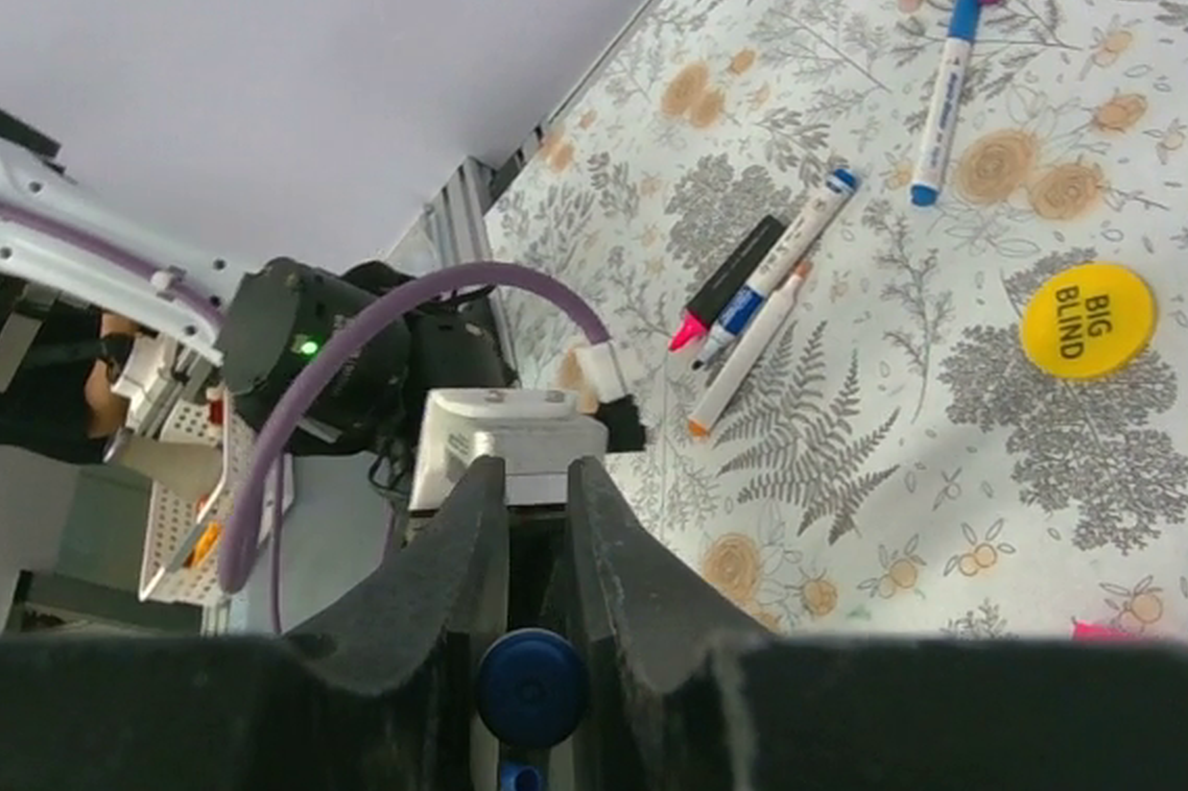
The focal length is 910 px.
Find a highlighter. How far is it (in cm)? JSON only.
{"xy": [708, 301], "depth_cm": 53.2}
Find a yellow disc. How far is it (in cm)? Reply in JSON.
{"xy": [1090, 307], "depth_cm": 36.2}
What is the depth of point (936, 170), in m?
0.45
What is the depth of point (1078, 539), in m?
0.34
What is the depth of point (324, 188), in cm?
93.1
